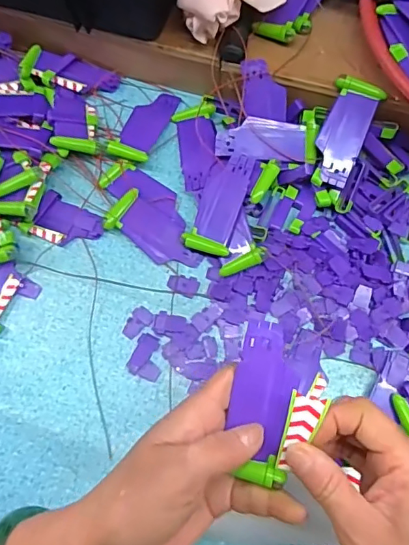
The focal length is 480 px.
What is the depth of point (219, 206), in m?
0.408
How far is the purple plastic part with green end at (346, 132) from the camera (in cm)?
40.4
